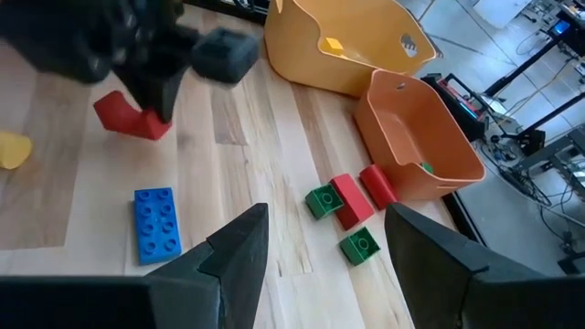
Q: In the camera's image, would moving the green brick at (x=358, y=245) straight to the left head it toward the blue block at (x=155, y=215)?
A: yes
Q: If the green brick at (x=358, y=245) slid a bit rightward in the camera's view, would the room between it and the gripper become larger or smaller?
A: larger
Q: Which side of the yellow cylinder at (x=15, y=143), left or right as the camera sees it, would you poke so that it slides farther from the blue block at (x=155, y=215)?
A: right
